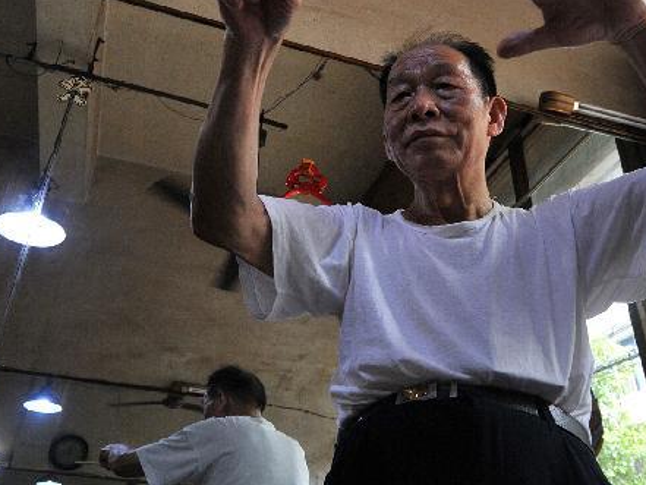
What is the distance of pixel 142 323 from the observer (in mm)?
2295

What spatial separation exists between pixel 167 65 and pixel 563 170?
1681mm

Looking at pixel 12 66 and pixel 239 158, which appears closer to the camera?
pixel 239 158

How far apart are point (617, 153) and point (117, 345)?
2141 millimetres

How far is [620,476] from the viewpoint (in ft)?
8.07

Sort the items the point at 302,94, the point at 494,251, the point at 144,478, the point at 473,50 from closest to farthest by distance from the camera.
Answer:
the point at 494,251, the point at 473,50, the point at 144,478, the point at 302,94

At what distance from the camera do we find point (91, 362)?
219 cm

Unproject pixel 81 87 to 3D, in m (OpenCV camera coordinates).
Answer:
(-0.81, -0.52, 2.24)

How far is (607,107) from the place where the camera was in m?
2.76

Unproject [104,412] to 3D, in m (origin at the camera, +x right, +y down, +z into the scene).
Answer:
(-0.69, 0.54, 2.16)

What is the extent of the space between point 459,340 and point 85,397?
5.47 feet

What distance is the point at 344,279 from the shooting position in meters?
0.93

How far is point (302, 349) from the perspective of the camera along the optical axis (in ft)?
7.88

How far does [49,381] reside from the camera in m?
2.12

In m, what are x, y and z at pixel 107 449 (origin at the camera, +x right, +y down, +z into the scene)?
(-0.67, 0.64, 2.11)

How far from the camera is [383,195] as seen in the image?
2408 mm

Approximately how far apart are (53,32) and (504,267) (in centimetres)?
183

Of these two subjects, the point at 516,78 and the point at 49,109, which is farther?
the point at 516,78

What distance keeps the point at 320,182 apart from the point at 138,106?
703 mm

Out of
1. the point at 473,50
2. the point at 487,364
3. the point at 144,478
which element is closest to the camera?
the point at 487,364

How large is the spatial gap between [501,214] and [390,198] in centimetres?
126

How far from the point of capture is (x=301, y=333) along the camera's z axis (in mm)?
2417

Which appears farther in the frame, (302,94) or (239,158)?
(302,94)
